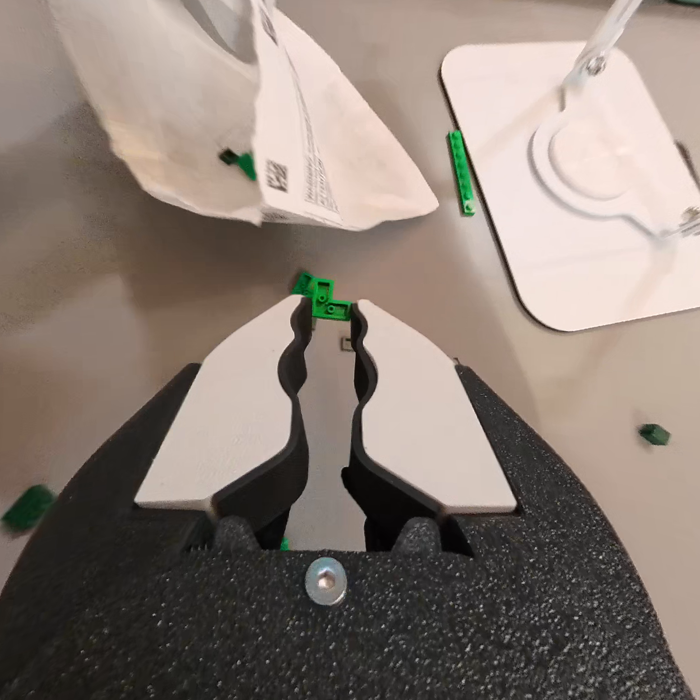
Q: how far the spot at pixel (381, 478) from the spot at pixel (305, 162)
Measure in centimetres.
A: Roughly 12.4 centimetres in a straight line.
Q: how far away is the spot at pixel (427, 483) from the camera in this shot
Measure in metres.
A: Estimated at 0.068 metres.
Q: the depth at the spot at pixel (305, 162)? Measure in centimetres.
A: 14.1 centimetres.
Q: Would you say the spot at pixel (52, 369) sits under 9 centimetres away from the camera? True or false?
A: False
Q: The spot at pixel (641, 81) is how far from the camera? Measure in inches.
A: Approximately 11.7 inches.
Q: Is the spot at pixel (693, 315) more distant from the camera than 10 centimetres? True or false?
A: True
